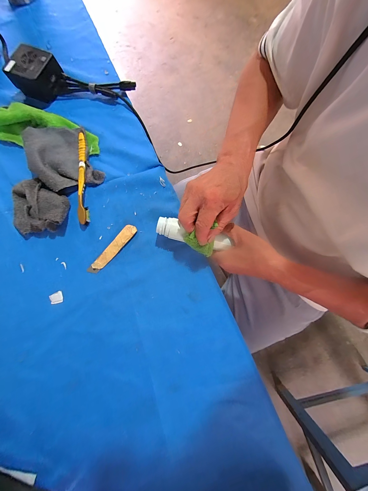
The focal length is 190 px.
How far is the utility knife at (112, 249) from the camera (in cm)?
33.7
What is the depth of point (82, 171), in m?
0.35
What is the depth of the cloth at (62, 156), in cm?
36.0
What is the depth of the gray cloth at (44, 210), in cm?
34.4
